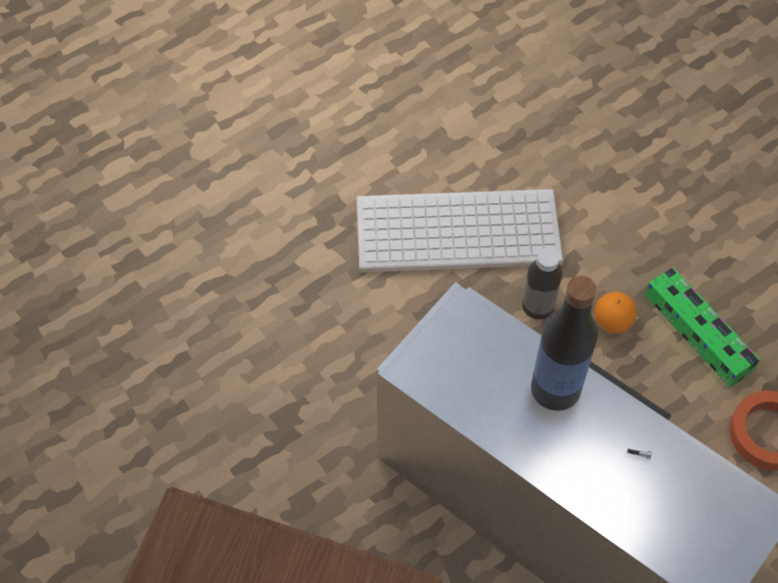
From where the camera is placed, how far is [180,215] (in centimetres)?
196.0

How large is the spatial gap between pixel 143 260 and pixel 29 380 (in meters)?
0.245

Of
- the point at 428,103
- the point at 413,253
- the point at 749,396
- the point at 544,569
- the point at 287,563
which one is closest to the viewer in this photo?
the point at 287,563

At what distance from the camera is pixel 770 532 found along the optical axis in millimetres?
1440

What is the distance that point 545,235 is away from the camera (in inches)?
75.74

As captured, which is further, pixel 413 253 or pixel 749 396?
pixel 413 253

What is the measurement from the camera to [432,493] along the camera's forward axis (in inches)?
67.47

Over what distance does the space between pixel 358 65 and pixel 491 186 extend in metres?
0.317

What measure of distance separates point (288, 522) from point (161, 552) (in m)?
0.331

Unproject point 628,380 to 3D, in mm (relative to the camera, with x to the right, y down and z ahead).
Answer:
(337, 125, 1820)

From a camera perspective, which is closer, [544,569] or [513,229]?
[544,569]

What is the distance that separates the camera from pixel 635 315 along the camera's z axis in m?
1.832

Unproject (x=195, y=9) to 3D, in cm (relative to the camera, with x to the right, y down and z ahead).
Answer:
(-32.5, -47.5, 217.3)

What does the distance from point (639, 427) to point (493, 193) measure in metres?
0.572

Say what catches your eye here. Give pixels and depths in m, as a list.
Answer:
- box [702,327]: 1.821 m

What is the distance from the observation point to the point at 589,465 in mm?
1480

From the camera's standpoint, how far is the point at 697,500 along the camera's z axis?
145.8 cm

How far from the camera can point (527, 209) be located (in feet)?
6.390
